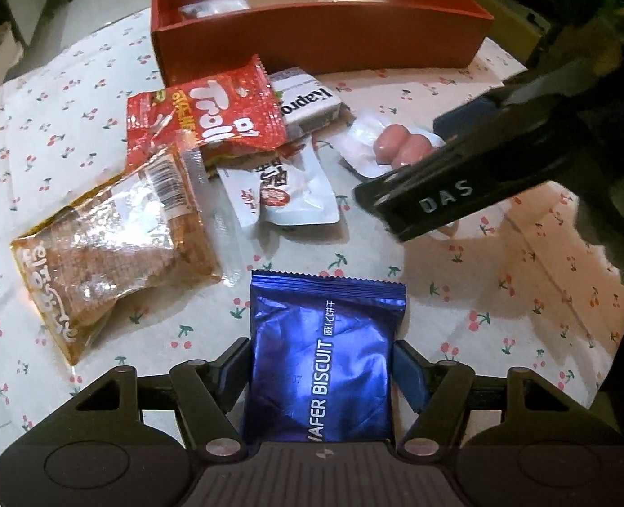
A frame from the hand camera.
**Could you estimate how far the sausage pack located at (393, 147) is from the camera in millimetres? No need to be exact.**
203 millimeters

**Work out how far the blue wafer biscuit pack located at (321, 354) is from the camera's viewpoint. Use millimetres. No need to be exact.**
143 millimeters

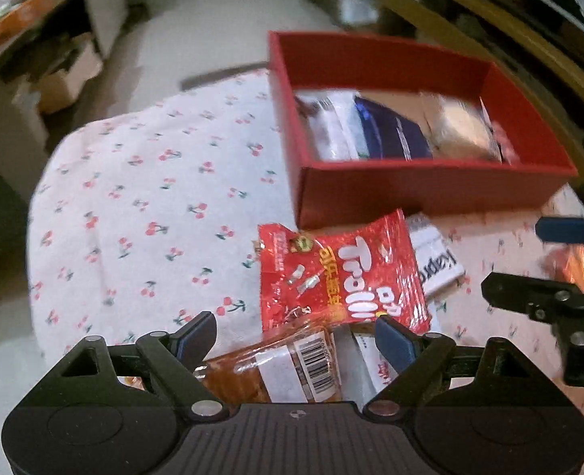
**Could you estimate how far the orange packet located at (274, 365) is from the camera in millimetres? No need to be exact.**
145 millimeters

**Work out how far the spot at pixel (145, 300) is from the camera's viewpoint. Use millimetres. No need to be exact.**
187 millimeters

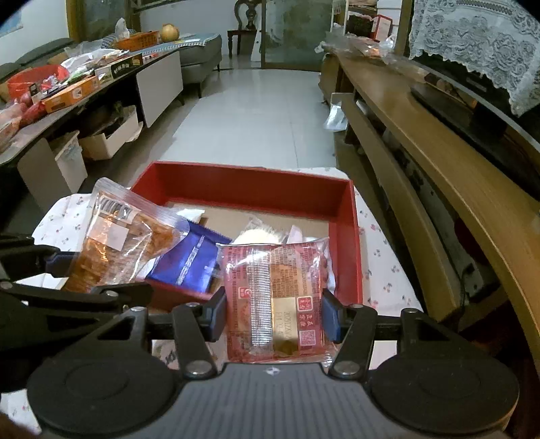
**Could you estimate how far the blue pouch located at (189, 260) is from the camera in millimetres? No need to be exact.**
278 millimeters

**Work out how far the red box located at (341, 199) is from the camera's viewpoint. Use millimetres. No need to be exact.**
332 millimeters

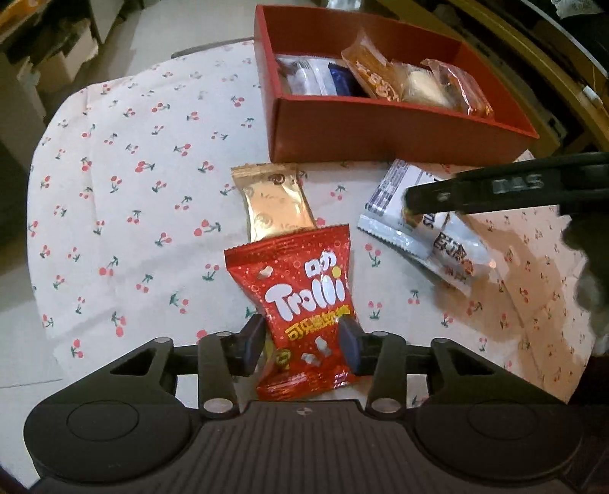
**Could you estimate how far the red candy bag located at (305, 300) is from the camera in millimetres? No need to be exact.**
151 millimeters

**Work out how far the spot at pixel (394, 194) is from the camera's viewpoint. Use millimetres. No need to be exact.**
203 millimeters

